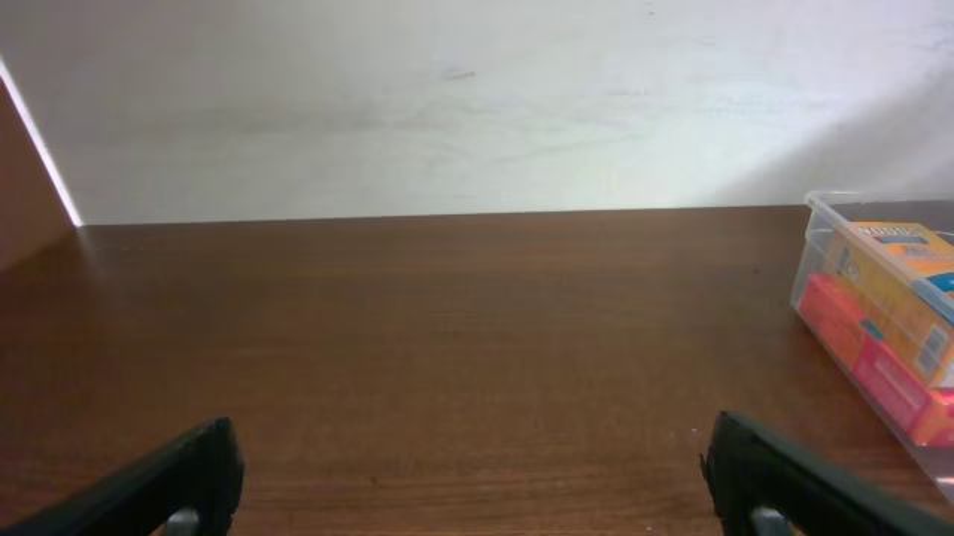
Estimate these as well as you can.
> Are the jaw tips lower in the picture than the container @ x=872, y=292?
Yes
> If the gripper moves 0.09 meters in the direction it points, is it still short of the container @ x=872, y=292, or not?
Yes
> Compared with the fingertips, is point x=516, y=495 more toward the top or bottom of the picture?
Bottom
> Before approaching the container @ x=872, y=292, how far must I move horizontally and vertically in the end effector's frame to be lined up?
Right by 10.5 inches, then down by 3.3 inches
